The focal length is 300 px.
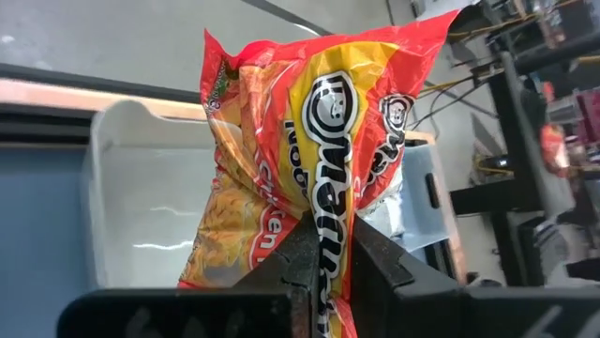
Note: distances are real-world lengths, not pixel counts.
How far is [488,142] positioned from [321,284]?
432.8 centimetres

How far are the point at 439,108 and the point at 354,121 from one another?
337.9cm

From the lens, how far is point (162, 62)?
3.734ft

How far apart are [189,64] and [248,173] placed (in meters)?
1.272

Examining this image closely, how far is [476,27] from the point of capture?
11.586ft

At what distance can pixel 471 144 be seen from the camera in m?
3.560

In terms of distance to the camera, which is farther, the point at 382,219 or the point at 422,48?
the point at 382,219

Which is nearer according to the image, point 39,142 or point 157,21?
point 39,142

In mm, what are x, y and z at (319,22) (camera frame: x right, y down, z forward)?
(110, -1000, 2018)

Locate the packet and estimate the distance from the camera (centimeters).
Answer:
(309, 169), 8.5 centimeters

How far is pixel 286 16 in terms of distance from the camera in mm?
1779

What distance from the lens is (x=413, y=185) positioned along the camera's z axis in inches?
19.42

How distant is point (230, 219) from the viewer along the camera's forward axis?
112 mm

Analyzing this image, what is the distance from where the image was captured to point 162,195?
240mm

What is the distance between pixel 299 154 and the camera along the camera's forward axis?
0.088 metres

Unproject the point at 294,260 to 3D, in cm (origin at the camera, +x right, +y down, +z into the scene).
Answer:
(-0.2, 2.0, 6.9)

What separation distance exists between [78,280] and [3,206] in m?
0.061

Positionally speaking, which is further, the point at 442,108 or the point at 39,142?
the point at 442,108
